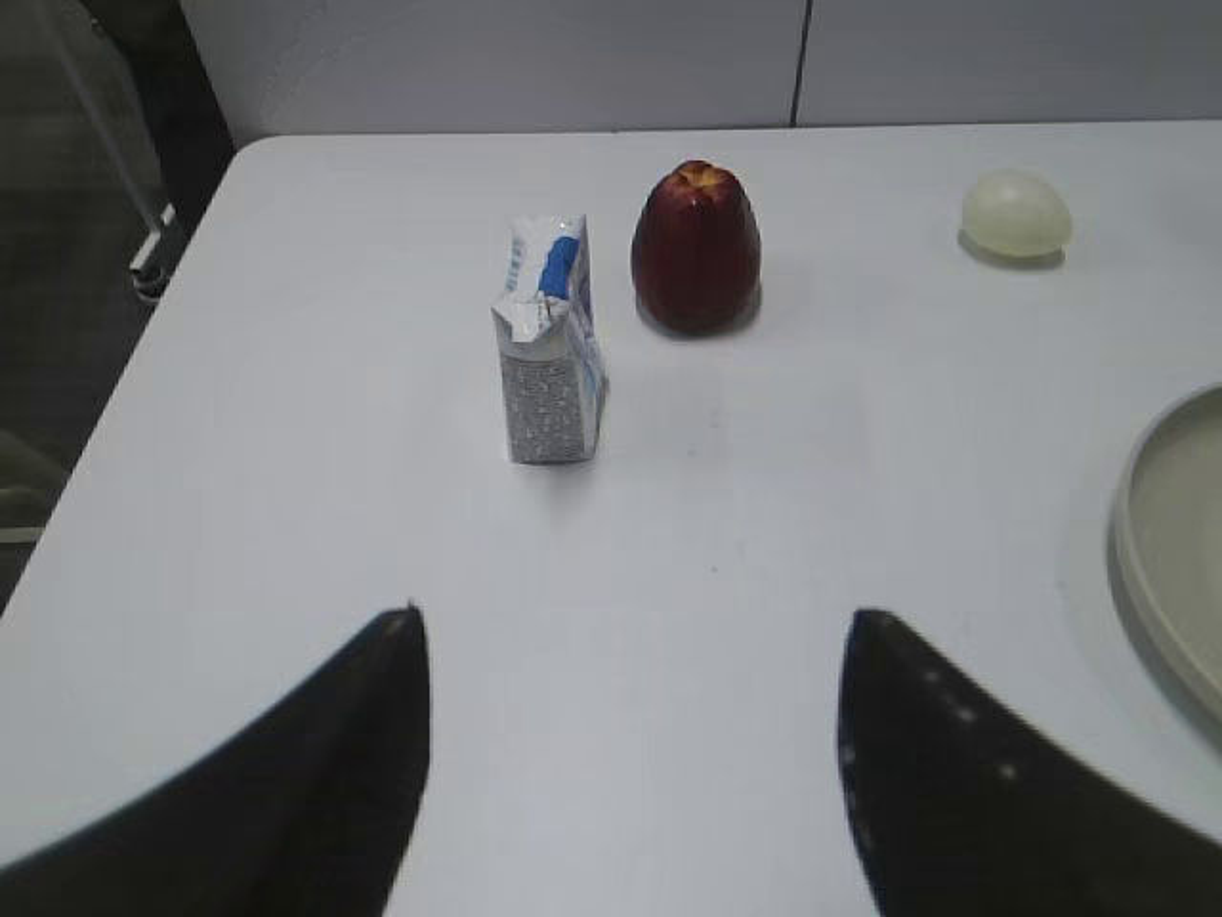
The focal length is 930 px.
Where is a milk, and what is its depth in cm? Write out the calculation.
Location: (552, 344)
Endpoints: (534, 222), (562, 463)
Size in the image = √((562 − 534)² + (463 − 222)²) = 243 px
True size ≈ 10.4 cm
Depth = focal length × true size / size in the image = 930 × 10.4 / 243 = 39.8 cm
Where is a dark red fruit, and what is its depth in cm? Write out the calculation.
Location: (697, 245)
Endpoints: (695, 161), (695, 337)
Size in the image = 337 − 161 = 176 px
True size ≈ 8.4 cm
Depth = focal length × true size / size in the image = 930 × 8.4 / 176 = 44.4 cm
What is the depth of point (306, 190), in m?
0.553
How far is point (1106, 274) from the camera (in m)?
0.502
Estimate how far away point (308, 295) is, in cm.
48.9
